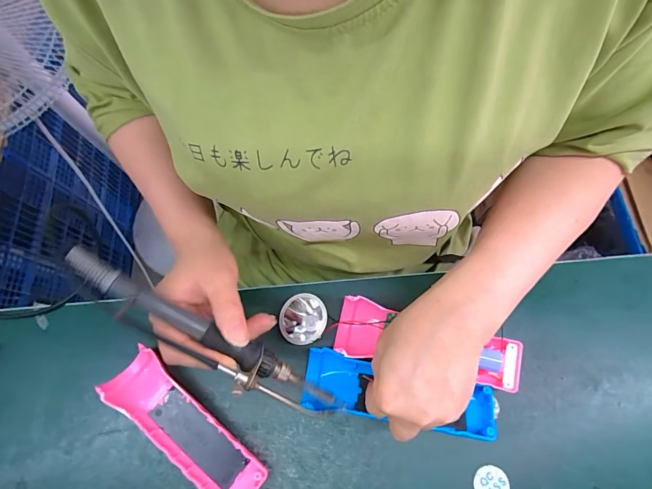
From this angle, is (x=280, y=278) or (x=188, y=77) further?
(x=280, y=278)

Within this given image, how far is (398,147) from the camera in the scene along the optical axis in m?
0.207

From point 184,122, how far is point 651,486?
442mm

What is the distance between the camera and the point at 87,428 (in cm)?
32.5

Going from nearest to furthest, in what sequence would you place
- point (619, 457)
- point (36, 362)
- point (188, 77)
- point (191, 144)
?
point (188, 77), point (191, 144), point (619, 457), point (36, 362)

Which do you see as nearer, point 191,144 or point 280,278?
point 191,144

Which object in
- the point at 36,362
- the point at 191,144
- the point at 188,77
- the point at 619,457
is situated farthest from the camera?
the point at 36,362

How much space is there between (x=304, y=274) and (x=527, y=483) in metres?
0.274

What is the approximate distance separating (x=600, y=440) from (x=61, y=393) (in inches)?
18.71

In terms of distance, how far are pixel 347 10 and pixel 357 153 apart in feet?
0.233

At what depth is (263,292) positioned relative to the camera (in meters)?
0.356

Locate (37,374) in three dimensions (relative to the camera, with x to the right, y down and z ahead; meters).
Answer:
(-0.272, 0.123, 0.345)

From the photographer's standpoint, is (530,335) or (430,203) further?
(530,335)

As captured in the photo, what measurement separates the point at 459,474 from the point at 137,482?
10.56 inches

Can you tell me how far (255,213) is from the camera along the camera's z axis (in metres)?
0.263

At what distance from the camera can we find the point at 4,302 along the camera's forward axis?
2.352 feet

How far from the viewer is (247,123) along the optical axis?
214 mm

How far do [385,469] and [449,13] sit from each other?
319 millimetres

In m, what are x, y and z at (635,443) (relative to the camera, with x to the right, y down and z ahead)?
(0.255, 0.164, 0.302)

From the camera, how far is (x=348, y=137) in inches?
8.14

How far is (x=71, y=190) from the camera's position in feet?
2.949

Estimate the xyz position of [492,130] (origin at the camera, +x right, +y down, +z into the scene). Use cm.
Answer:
(9.0, -6.2, 19.8)

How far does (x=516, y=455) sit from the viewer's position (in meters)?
0.300
